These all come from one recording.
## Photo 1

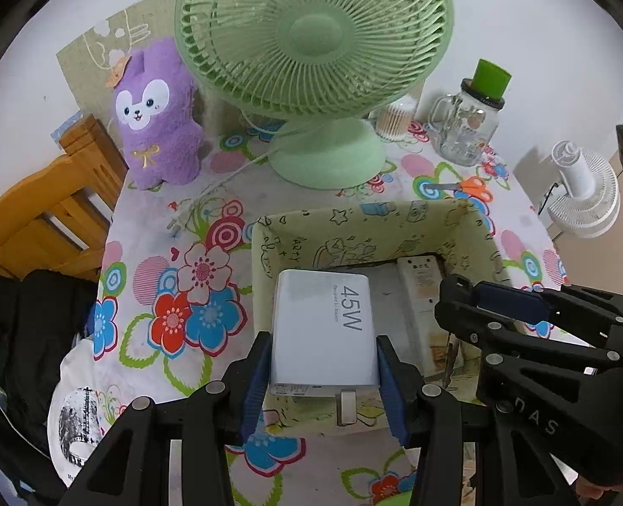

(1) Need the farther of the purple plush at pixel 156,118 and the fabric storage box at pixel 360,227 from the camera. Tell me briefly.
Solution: The more distant is the purple plush.
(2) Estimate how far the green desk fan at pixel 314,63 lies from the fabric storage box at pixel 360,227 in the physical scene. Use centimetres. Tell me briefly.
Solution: Close to 13.4 cm.
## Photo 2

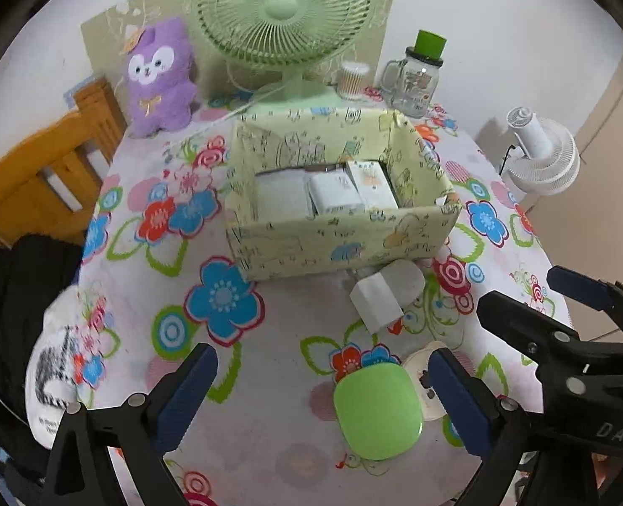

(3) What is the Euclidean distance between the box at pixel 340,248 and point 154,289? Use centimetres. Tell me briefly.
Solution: I get 20.3 cm.
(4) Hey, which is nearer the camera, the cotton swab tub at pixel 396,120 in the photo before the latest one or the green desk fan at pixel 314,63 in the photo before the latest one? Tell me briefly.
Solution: That would be the green desk fan.
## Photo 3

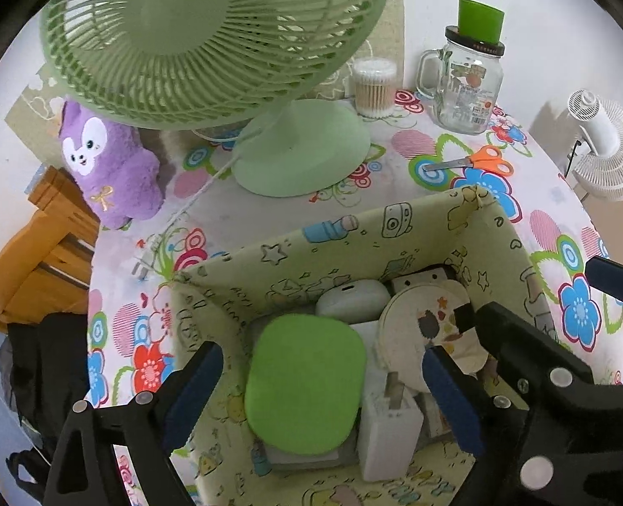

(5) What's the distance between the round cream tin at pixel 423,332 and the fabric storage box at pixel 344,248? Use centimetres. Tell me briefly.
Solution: About 7.4 cm, straight-line.
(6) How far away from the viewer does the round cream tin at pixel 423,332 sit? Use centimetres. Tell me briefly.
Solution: It's roughly 14.5 cm from the lens.
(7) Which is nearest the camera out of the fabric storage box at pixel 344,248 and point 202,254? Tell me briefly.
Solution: The nearer one is the fabric storage box at pixel 344,248.
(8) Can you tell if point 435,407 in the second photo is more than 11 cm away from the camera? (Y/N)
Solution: Y
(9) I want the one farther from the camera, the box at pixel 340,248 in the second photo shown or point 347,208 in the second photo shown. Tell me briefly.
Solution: It would be point 347,208 in the second photo shown.
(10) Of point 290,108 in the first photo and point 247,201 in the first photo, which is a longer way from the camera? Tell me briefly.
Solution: Point 247,201 in the first photo is further.
